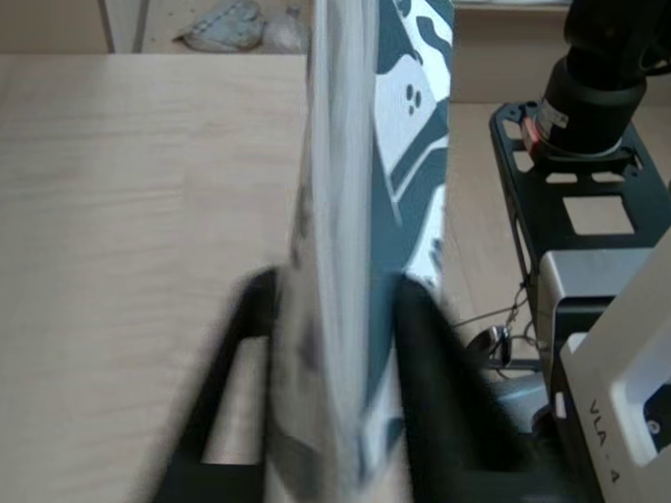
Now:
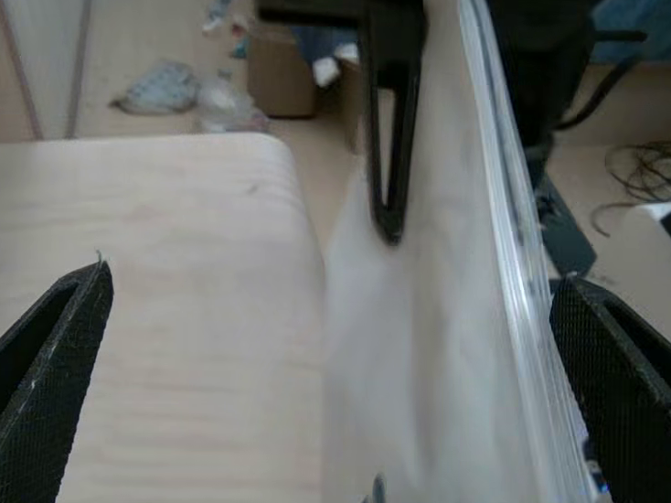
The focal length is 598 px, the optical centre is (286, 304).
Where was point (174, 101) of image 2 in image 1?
[239, 38]
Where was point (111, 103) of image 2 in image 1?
[175, 38]
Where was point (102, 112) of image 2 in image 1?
[166, 47]
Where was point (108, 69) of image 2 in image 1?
[174, 3]
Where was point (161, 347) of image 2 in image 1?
[225, 261]
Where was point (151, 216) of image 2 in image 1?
[220, 133]
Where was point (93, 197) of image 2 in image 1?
[164, 111]
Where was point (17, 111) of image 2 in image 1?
[92, 21]
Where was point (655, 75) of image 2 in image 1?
out of view
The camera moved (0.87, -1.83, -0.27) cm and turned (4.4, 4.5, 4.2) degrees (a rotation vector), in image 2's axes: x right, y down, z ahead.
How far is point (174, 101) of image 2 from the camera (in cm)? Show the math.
Match in image 1: (239, 38)
Lens distortion: small
Corrected for the turn = (239, 38) rotated by (-4.4, -4.5, -4.2) degrees = (176, 95)
Disparity in y = 95 − 101 = -6 px, too small to triangulate
Depth ≈ 170.4 cm
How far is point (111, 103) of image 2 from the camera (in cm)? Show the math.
Match in image 1: (175, 38)
Lens distortion: small
Corrected for the turn = (175, 38) rotated by (-4.4, -4.5, -4.2) degrees = (112, 97)
Disparity in y = 97 − 103 = -6 px, too small to triangulate
Depth ≈ 172.7 cm
